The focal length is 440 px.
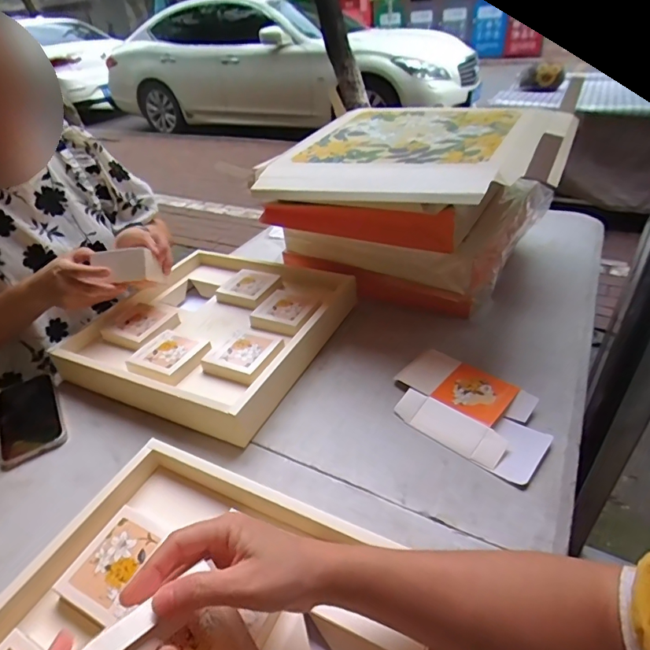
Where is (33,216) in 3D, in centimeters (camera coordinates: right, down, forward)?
(-51.8, -19.4, 78.6)

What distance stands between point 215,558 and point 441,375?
1.320 ft

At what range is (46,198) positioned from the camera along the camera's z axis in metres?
0.807

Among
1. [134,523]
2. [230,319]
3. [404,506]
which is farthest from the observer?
[230,319]

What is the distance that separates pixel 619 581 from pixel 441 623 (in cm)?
12.6

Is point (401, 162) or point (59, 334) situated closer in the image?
point (401, 162)

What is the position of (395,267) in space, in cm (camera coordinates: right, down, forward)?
(11.5, -9.3, 72.1)

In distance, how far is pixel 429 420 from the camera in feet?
1.833

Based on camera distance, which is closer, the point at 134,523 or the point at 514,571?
the point at 514,571

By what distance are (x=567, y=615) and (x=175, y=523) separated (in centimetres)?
33.9

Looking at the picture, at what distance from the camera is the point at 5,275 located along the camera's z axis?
755mm

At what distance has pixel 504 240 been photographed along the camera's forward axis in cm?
72.3

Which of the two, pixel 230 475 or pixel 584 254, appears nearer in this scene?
pixel 230 475

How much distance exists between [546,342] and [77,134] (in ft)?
3.056

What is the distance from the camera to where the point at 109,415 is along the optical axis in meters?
0.621

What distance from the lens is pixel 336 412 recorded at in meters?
0.596

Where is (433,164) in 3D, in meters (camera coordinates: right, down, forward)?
(0.145, -0.213, 0.589)

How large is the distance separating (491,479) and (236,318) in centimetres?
44.3

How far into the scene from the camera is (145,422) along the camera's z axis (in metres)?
0.599

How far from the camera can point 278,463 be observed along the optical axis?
1.740 ft

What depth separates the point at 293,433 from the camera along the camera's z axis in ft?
1.870

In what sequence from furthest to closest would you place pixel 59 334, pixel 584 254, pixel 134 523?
pixel 584 254 → pixel 59 334 → pixel 134 523

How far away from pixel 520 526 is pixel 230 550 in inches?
11.69
